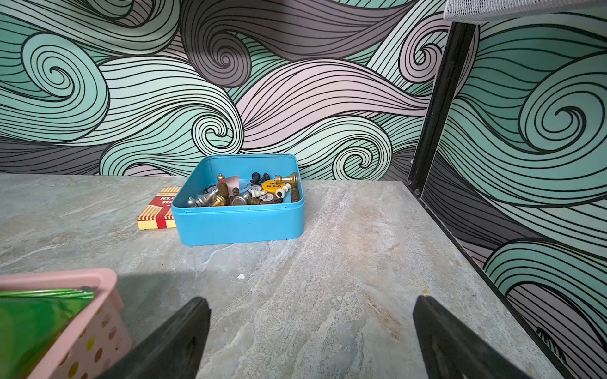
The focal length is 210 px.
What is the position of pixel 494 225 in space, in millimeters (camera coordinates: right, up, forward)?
(302, -59, 347)

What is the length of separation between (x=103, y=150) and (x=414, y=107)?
2.343 ft

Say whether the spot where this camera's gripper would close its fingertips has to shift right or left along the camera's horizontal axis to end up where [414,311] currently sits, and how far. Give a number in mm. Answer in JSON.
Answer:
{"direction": "right", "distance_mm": 49}

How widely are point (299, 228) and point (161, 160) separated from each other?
1.301 ft

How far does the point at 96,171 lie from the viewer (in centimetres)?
48.9

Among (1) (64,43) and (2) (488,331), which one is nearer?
(2) (488,331)

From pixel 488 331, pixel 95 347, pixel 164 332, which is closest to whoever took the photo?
pixel 164 332

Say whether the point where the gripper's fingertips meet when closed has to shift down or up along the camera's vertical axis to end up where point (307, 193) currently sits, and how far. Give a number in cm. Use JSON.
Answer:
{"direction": "up", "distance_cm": 4.0}

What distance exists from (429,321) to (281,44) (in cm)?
46.8

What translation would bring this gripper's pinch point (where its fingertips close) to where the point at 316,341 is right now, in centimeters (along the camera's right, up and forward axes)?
(0.7, -8.8, 11.0)

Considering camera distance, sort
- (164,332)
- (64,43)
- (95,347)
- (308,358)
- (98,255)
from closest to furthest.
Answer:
(164,332) < (95,347) < (308,358) < (98,255) < (64,43)

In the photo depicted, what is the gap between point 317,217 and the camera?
1.188 ft

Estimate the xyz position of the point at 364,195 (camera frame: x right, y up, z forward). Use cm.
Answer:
(11.2, -1.6, 42.4)

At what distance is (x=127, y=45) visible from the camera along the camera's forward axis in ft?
1.31

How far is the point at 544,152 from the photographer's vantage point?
0.28 m

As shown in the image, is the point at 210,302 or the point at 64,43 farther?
the point at 64,43

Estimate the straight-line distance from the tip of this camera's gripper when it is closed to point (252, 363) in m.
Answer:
0.14

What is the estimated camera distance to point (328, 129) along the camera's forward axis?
0.50 m

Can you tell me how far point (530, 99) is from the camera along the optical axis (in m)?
0.29

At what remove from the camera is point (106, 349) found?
0.16 meters

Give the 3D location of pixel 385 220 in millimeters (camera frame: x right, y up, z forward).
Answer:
(131, -54, 363)

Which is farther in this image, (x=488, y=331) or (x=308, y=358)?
(x=488, y=331)

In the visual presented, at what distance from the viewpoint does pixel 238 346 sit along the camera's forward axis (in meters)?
0.20

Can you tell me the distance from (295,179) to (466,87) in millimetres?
368

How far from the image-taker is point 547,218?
0.28 metres

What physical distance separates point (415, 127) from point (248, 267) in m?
0.47

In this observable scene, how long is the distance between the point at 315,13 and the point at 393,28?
154 millimetres
